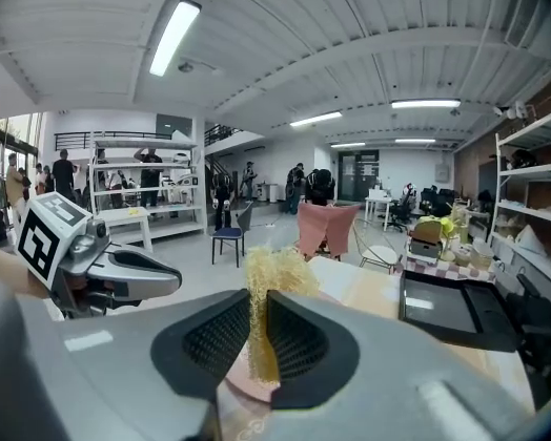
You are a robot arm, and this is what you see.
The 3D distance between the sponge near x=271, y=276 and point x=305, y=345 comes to 0.05 m.
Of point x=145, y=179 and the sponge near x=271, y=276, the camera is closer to the sponge near x=271, y=276.
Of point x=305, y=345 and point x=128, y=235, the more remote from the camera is point x=128, y=235.
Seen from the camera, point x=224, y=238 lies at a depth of 1.83 m.
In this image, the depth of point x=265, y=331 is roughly 0.11 m.
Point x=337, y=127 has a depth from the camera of 4.55 m.
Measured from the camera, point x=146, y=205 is 2.47 m away.
